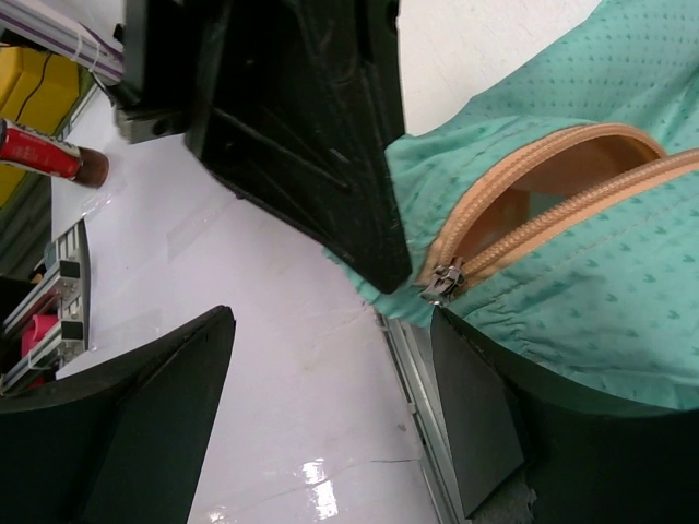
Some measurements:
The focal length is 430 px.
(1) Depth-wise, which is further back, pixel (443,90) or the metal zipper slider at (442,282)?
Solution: That would be pixel (443,90).
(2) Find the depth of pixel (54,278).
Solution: Its depth is about 70.8 cm.
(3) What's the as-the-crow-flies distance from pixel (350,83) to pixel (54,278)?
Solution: About 77.4 cm.
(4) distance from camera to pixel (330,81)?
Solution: 11.1 cm or so.
